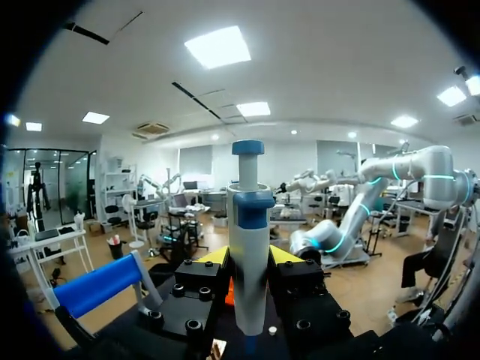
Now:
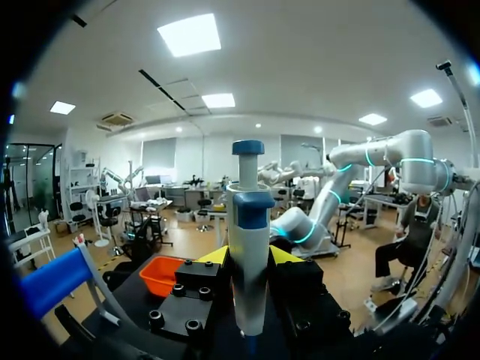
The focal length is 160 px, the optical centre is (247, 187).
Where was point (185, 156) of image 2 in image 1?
[222, 163]
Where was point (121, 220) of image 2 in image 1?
[158, 224]
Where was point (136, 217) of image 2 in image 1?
[173, 222]
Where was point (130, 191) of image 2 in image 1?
[167, 197]
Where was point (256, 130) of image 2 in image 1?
[292, 137]
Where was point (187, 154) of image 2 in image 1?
[224, 161]
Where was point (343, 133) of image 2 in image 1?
[376, 137]
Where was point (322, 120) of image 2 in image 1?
[356, 125]
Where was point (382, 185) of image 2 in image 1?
[415, 190]
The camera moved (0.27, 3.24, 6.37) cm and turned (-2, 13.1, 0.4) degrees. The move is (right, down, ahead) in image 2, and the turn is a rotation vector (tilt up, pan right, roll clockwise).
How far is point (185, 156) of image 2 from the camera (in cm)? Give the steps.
In image 1: (222, 163)
Lens distortion: too large to triangulate
Estimated depth ≈ 509.4 cm
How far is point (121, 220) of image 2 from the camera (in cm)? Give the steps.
In image 1: (158, 224)
Lens distortion: too large to triangulate
Estimated depth ≈ 268.4 cm
